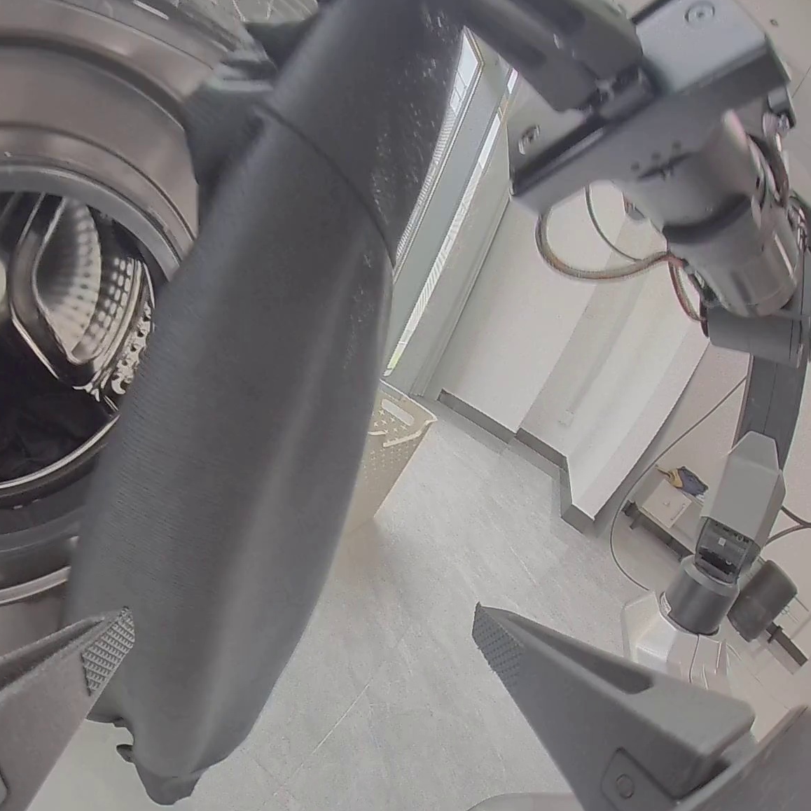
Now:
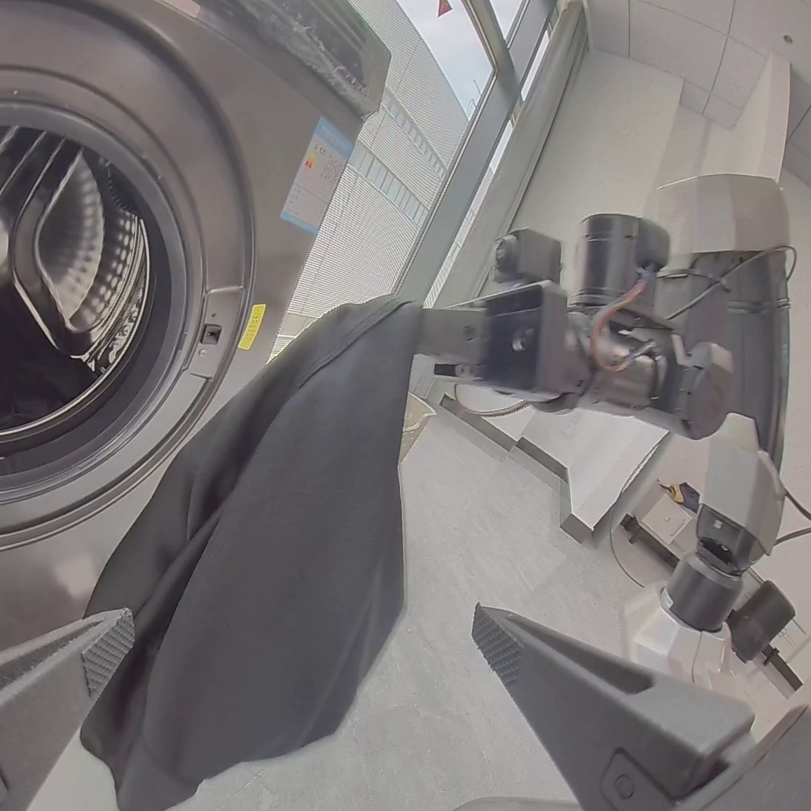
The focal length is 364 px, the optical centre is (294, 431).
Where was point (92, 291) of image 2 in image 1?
[92, 319]
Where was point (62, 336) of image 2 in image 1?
[64, 368]
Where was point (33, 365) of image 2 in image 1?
[38, 401]
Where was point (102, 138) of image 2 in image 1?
[102, 194]
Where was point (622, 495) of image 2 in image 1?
[621, 484]
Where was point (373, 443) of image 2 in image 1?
moved
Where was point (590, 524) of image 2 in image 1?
[591, 514]
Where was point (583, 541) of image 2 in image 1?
[584, 531]
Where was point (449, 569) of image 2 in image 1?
[454, 569]
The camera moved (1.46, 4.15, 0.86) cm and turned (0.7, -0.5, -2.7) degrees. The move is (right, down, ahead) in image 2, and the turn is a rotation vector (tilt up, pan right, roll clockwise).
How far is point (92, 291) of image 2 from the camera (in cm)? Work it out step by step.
Same point in image 1: (92, 319)
Lens distortion: too large to triangulate
Depth ≈ 53.3 cm
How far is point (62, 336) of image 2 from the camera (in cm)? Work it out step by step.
Same point in image 1: (64, 368)
Lens distortion: too large to triangulate
Depth ≈ 51.7 cm
